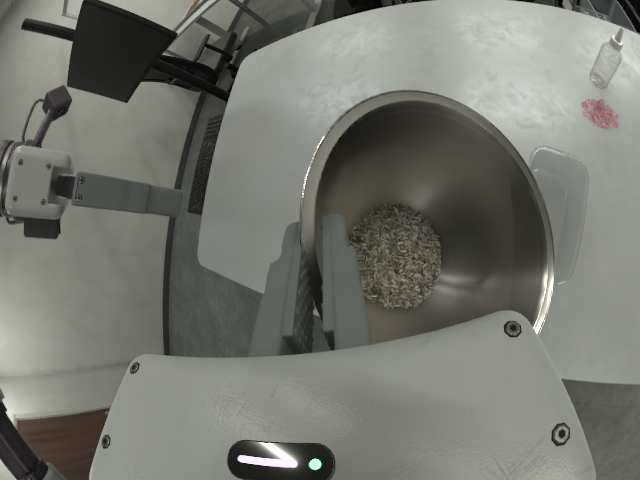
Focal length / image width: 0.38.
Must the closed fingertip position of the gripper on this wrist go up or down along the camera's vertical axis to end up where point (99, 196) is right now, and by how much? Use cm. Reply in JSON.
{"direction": "up", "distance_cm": 1.8}

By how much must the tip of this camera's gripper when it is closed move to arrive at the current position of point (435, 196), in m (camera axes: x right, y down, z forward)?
(0.116, -0.032, 0.079)

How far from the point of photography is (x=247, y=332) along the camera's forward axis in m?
1.626

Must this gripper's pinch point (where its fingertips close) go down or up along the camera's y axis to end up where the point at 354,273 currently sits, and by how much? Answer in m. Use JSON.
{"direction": "down", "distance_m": 0.023}

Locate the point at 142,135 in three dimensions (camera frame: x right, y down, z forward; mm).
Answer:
(-1759, -1036, 1841)

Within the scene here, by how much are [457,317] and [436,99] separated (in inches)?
7.15

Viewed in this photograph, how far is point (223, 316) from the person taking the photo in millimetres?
1790

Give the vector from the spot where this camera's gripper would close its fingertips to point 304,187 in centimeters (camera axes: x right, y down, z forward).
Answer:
(-0.6, -1.2, -3.5)

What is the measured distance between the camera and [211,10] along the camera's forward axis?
1875 mm

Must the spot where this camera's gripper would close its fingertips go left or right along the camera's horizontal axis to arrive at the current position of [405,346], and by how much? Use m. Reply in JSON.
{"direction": "right", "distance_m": 0.017}

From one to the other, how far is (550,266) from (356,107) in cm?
18.8

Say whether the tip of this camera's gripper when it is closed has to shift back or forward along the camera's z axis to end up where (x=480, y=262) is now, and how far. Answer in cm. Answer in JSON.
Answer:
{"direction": "forward", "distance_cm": 5.7}

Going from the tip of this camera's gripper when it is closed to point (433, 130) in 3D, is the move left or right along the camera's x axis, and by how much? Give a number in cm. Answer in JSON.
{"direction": "right", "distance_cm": 9.1}

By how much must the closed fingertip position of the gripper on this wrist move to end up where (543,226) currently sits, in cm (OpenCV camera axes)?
(18.1, 0.1, -0.5)

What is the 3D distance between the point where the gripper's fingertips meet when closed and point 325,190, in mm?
25

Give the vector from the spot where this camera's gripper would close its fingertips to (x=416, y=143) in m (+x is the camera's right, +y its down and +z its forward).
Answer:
(0.082, -0.070, 0.040)

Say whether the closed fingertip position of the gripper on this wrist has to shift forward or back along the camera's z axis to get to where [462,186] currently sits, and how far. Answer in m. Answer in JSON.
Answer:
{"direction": "forward", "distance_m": 0.058}

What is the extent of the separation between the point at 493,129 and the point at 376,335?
0.189 metres

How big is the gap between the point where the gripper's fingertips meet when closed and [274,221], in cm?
36.9

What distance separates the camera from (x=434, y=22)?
31.8cm
